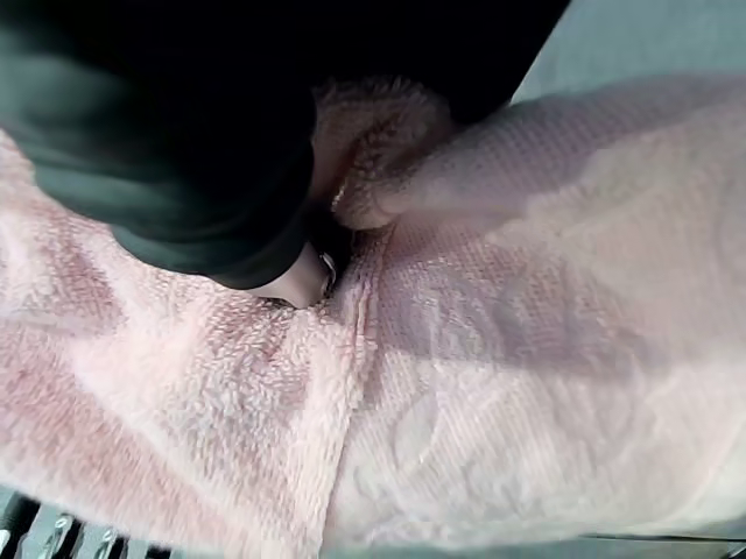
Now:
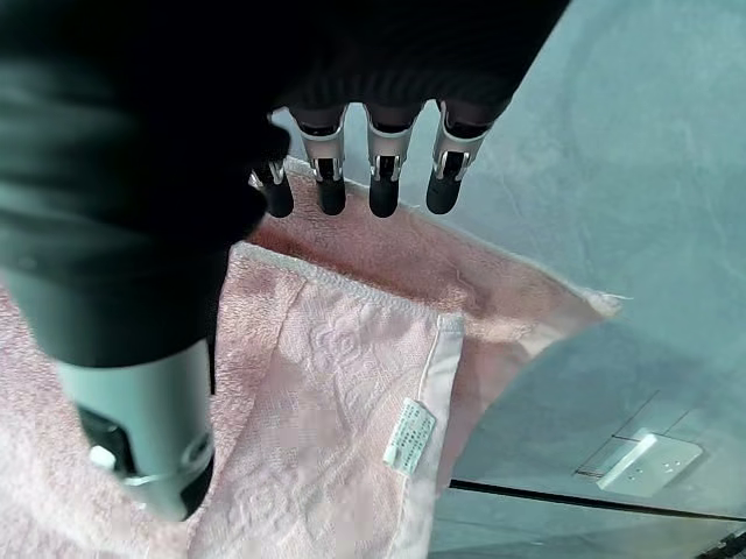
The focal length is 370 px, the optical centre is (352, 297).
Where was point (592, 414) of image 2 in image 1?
hidden
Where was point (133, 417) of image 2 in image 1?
moved
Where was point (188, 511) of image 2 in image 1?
on the gripper
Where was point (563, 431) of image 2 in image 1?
hidden
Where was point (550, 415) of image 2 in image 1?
hidden
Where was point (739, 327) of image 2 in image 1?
out of view
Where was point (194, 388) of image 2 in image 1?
on the gripper
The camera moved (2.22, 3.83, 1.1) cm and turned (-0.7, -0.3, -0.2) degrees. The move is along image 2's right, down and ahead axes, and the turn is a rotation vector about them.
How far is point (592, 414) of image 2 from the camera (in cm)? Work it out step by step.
Same point in image 1: hidden, so can't triangulate
Estimated depth ≈ 35.5 cm
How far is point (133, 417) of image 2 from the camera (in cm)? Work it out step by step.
Same point in image 1: it moved, so can't triangulate
Estimated depth ≈ 6.4 cm
